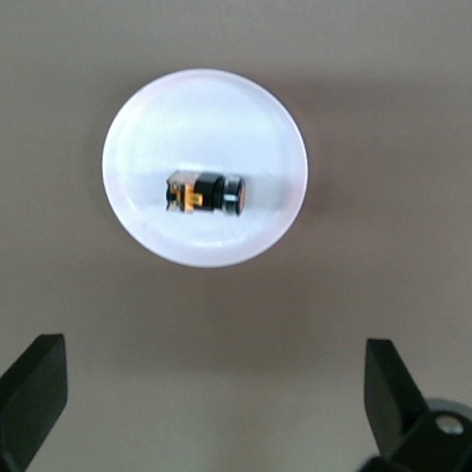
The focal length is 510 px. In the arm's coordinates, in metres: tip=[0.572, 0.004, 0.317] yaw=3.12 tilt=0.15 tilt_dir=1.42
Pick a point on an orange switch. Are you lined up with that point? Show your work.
Orange switch: at (203, 191)
Going straight down, the gripper lands at: (244, 140)
Error right in the picture ≈ -0.035 m
Error up in the picture ≈ -0.038 m
Picture right, in the arm's axes = (cos(yaw), sin(yaw)) = (cos(3.12), sin(3.12)) = (-1.000, 0.022)
Picture up, in the arm's axes = (-sin(yaw), cos(yaw)) = (-0.022, -1.000)
Move = error right × picture right + error up × picture up = -0.035 × (-1.000, 0.022) + (-0.038) × (-0.022, -1.000) = (0.036, 0.037) m
Target = tip + move = (0.572, 0.004) + (0.036, 0.037) = (0.608, 0.041) m
Length of the move = √(0.036² + 0.037²) = 0.052 m
Lined up (within 0.02 m)? 0.052 ≥ 0.02, so no
